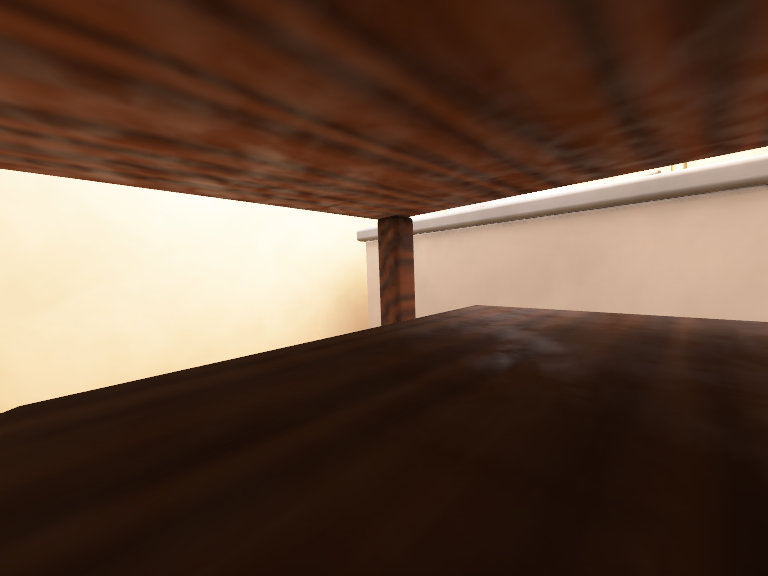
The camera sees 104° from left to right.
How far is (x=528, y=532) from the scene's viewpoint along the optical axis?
7.5 cm

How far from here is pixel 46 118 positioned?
0.677 feet

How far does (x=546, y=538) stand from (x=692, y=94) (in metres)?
0.291

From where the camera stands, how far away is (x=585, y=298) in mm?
976

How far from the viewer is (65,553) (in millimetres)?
74

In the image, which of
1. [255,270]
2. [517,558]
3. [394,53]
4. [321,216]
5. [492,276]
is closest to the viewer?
[517,558]

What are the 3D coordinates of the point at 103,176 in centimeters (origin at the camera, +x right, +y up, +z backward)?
(-30.5, 12.1, -32.5)

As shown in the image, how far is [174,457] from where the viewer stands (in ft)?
0.365

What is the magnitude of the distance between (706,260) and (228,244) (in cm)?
192.2

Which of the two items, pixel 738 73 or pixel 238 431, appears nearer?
pixel 238 431

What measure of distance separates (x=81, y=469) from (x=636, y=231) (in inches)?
46.01

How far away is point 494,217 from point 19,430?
1221mm

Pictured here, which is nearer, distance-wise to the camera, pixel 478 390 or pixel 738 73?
pixel 478 390

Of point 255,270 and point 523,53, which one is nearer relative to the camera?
point 523,53

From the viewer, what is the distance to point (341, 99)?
196 mm

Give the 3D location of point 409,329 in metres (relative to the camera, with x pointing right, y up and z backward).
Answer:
(0.029, -0.047, -0.335)

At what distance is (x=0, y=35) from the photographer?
0.136m

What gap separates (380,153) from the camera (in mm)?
289

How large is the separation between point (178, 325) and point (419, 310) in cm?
120.3

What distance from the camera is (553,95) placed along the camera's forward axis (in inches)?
7.89

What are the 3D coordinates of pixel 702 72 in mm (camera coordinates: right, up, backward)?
(193, 131, -181)

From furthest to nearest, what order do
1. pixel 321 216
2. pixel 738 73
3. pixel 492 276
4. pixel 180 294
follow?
pixel 321 216 > pixel 180 294 > pixel 492 276 > pixel 738 73

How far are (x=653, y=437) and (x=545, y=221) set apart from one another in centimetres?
107.9
